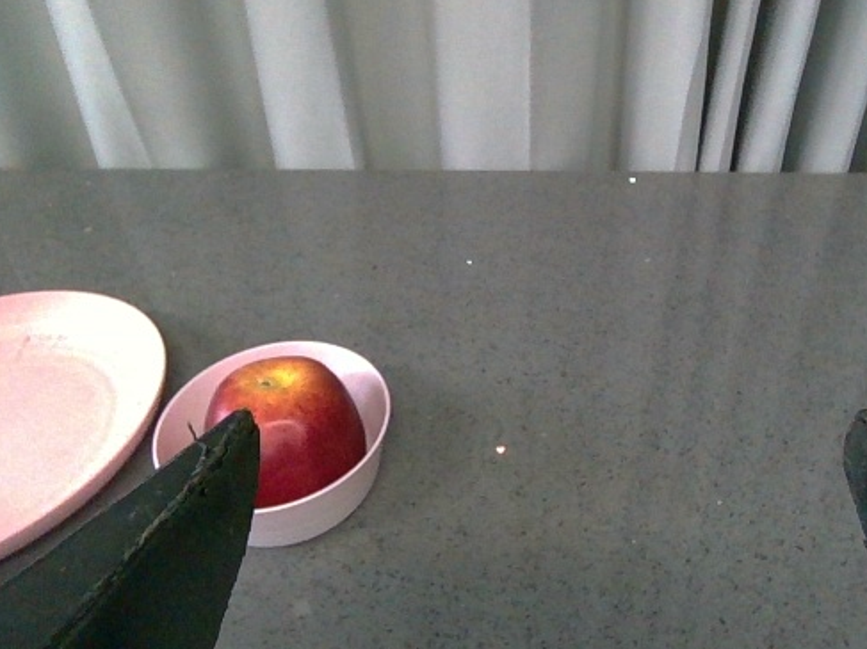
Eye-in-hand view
Compute the distance along the gripper's forward axis from the finger tips to the plate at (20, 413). Report lengths in cm. Answer in a sentence. Answer: The fingertips would draw even with the plate after a forward move of 25.2 cm.
Robot, how far forward along the approach axis is the bowl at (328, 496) from your fingertips, in cm? Answer in a sentence. Answer: Counting only the direction the gripper points, the bowl is ahead of the jaw tips by 16.1 cm.
Is the plate rightward of where the gripper currently is? Reply YES or NO. Answer: NO
Is the bowl on the gripper's right or left side? Answer in a sentence. Answer: Aligning the TCP with the bowl requires a shift to the left.
